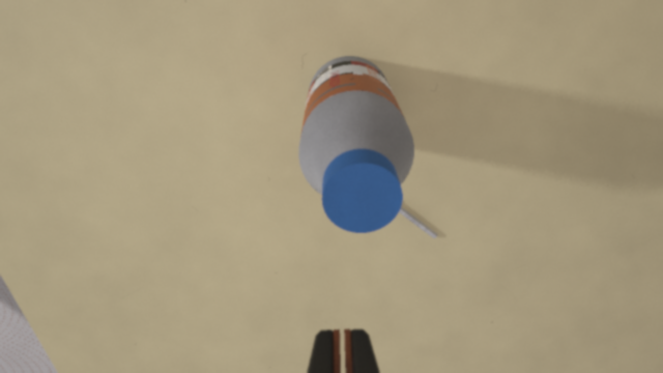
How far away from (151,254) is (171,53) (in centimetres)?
15.9

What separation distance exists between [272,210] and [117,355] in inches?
8.58

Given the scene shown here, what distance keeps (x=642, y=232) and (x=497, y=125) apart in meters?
0.153

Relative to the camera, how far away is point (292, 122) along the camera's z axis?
0.916 ft

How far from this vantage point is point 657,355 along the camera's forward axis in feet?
1.268

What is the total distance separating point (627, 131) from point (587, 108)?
0.035 meters

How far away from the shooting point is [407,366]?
1.288ft

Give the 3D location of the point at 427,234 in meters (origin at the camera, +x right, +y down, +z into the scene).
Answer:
(0.073, 0.037, 0.322)

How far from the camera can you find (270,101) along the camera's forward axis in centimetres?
27.2

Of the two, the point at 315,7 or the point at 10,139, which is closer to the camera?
the point at 315,7

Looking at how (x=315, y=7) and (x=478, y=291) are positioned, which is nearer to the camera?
(x=315, y=7)

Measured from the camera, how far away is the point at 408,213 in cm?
30.9

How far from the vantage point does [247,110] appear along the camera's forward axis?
0.902 ft

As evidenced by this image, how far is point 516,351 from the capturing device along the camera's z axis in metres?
0.384

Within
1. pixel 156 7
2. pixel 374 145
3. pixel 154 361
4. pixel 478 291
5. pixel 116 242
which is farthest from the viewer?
pixel 154 361

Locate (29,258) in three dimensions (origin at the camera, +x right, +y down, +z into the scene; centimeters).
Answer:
(-23.8, 5.7, 33.2)

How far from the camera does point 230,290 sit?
0.348 metres
